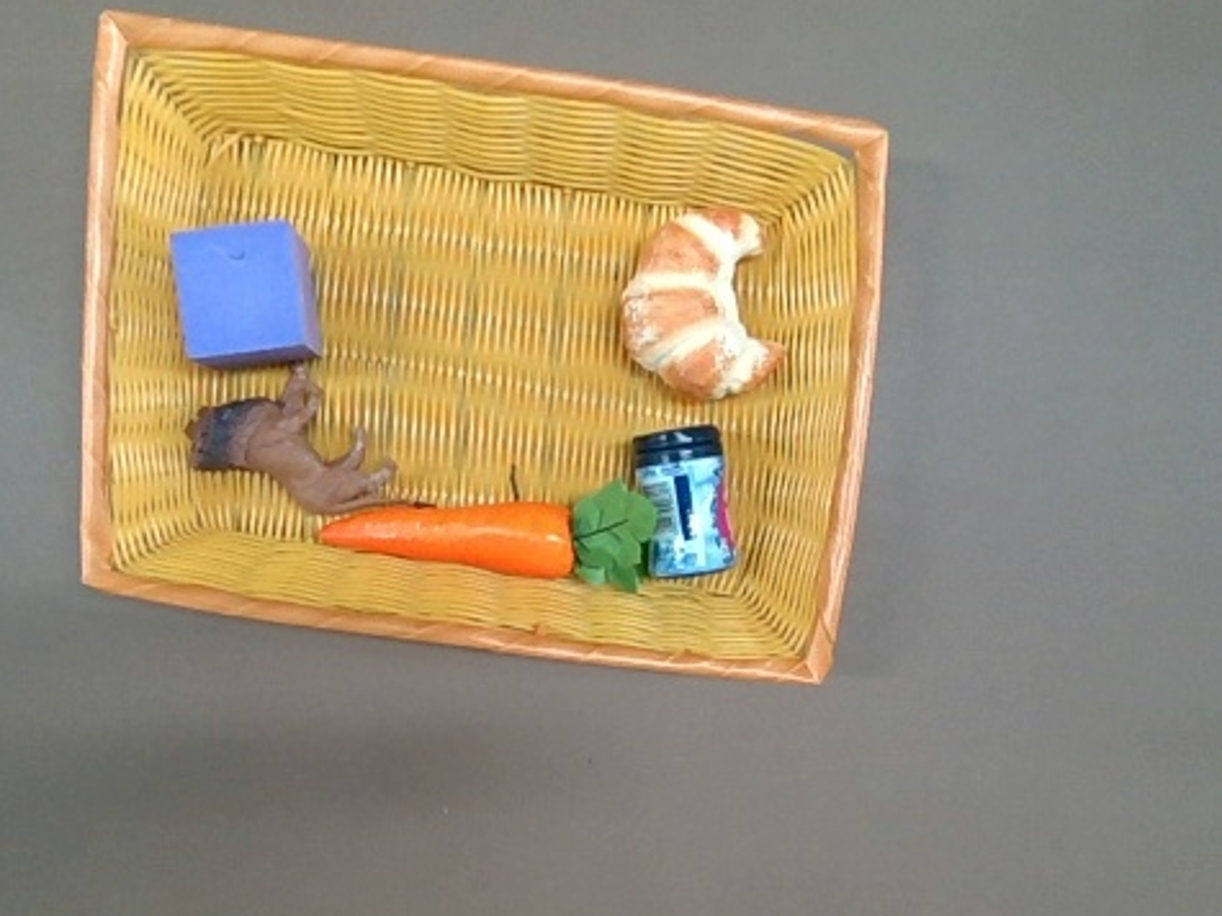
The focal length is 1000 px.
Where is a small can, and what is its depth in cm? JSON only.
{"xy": [685, 500], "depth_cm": 52.9}
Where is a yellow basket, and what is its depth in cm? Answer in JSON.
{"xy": [839, 405], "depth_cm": 51.9}
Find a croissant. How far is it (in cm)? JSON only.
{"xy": [698, 304], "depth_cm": 51.8}
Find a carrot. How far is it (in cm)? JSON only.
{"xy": [479, 536], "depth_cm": 54.5}
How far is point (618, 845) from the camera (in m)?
0.591
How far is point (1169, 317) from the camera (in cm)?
57.1
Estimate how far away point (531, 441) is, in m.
0.568
